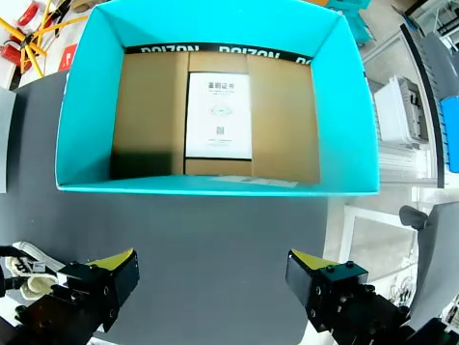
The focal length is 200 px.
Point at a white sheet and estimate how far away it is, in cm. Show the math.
Position in the image: (217, 114)
Opposite edges: (186, 116), (250, 116)
Apparent span = 250 - 186 = 64 px
Real span: about 11.3 cm
Distance from the camera = focal length * real span / apparent span = 200 * 11.3 / 64 = 35.3 cm
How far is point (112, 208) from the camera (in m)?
0.35
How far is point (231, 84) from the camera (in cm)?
34.7
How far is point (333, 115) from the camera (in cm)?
29.5
